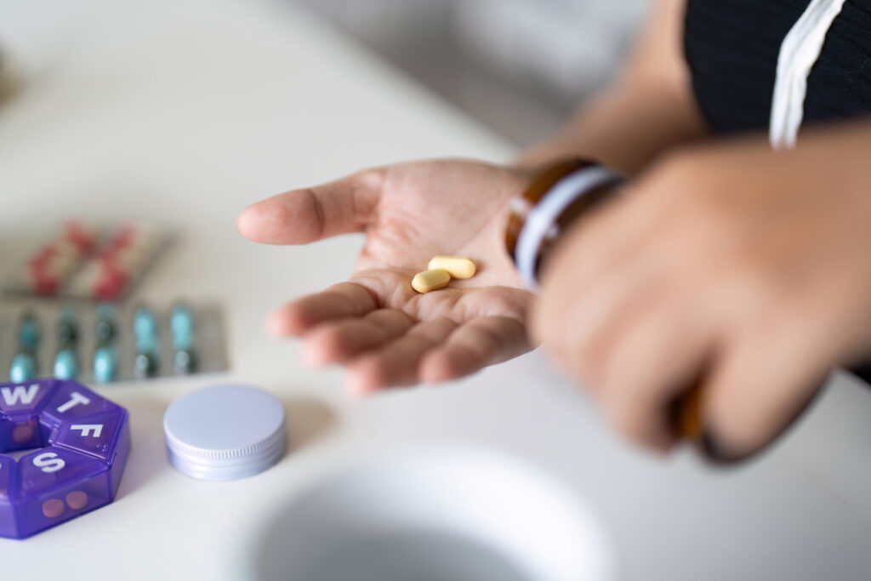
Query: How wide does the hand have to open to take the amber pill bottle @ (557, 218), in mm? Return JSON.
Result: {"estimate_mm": 42}
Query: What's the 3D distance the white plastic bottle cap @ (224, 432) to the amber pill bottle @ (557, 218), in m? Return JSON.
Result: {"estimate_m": 0.176}
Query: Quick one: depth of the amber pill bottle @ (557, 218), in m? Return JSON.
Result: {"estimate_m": 0.387}
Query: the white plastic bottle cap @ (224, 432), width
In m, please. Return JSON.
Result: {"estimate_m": 0.045}
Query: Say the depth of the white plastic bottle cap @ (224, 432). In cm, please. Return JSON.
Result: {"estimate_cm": 49.5}
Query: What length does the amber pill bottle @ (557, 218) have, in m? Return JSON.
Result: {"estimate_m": 0.095}
